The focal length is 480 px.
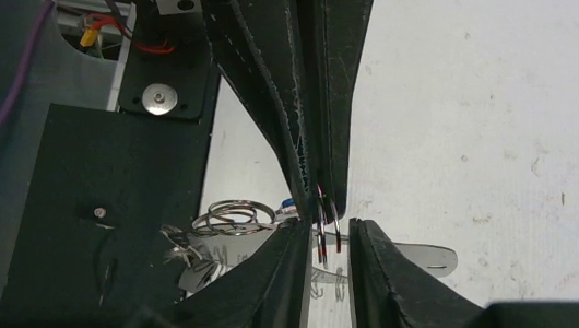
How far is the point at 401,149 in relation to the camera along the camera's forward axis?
44.4 cm

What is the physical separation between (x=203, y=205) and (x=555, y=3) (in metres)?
0.445

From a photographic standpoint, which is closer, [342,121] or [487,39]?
[342,121]

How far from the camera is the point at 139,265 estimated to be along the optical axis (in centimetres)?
39.0

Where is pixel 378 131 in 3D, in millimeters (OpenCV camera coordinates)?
(86, -31, 447)

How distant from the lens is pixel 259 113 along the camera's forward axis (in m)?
0.161

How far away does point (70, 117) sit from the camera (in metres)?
0.417

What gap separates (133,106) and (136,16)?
0.268 feet

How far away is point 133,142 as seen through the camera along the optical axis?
16.39 inches

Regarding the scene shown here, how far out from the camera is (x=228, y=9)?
0.155m

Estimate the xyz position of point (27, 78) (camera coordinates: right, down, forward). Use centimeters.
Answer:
(-22.1, -7.3, 42.7)

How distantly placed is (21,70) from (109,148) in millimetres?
101

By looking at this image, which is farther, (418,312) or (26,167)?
(26,167)

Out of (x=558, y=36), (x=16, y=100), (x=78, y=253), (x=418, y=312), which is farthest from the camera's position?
(x=558, y=36)

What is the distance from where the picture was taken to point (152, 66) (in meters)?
0.434

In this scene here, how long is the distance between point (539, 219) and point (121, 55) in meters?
0.419

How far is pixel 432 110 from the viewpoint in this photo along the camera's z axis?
0.458 meters

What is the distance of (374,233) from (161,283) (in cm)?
30.0

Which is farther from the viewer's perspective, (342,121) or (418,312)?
(342,121)

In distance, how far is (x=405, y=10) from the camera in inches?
19.19

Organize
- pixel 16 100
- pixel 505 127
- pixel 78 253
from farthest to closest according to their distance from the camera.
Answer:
pixel 505 127 → pixel 16 100 → pixel 78 253

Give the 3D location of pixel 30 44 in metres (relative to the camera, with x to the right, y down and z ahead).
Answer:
(-0.221, -0.103, 0.431)

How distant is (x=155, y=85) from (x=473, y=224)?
0.315m
